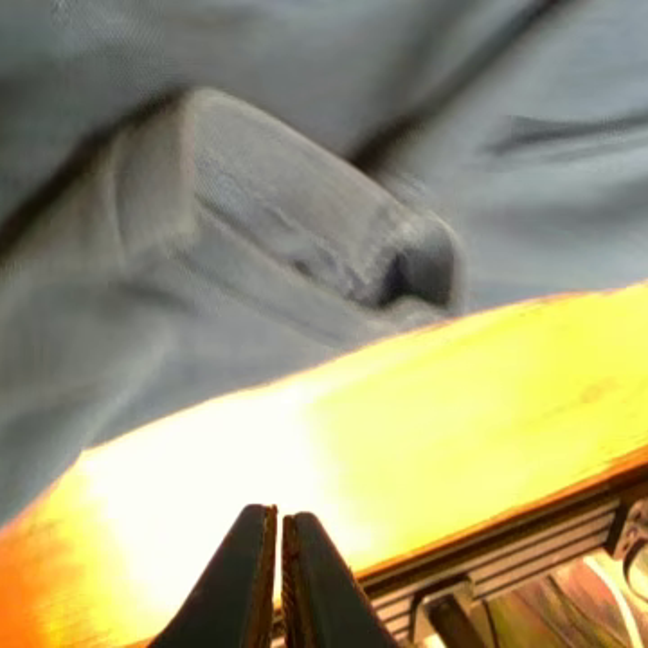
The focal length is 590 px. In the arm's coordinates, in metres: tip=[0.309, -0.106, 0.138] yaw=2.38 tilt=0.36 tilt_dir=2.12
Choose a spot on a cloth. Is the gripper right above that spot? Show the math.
Cloth: pixel (42, 242)
Going straight down, the gripper lands at: (163, 265)
Gap right in the picture ≈ -0.032 m
Gap up in the picture ≈ 0.015 m
Picture right, in the arm's axes = (cos(yaw), sin(yaw)) = (cos(2.38), sin(2.38)) = (-0.724, 0.690)
Picture up, in the arm's axes = (-sin(yaw), cos(yaw)) = (-0.690, -0.724)
Move = gap right × picture right + gap up × picture up = -0.032 × (-0.724, 0.690) + 0.015 × (-0.690, -0.724) = (0.013, -0.033) m
New position = tip + move = (0.309, -0.106) + (0.013, -0.033) = (0.322, -0.139) m
Distance to move = √(0.013² + (-0.033)²) = 0.035 m
Lined up (within 0.02 m)? 0.035 ≥ 0.02, so no
